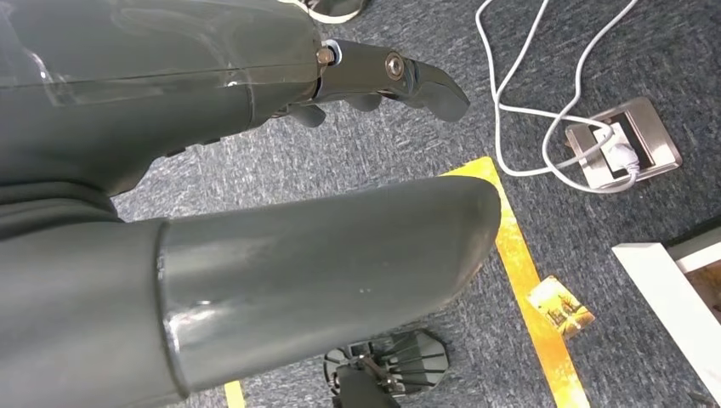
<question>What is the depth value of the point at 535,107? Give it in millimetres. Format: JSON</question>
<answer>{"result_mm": 636}</answer>
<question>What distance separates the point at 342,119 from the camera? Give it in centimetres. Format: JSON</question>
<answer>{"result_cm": 80}</answer>
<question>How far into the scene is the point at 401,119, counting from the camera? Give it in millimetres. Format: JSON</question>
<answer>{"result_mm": 743}</answer>
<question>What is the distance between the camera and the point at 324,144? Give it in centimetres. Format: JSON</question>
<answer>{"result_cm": 81}</answer>
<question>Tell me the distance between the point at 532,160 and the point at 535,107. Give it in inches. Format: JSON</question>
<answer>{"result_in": 4}</answer>
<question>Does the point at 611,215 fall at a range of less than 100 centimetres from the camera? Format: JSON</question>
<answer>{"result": true}</answer>
